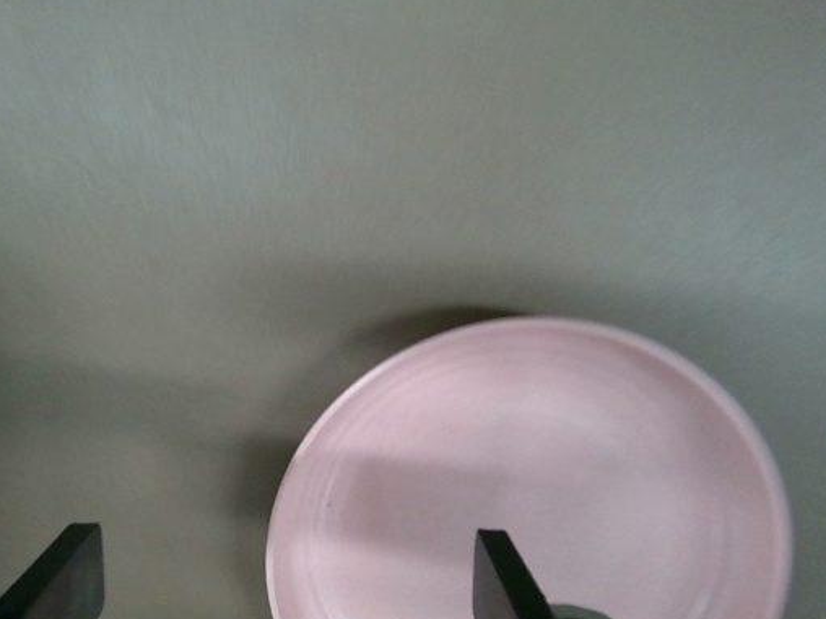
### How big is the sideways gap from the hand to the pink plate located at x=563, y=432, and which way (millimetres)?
right: 105 mm

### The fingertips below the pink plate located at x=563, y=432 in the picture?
yes

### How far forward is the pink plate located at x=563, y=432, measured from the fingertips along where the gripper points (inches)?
about 3.6 in

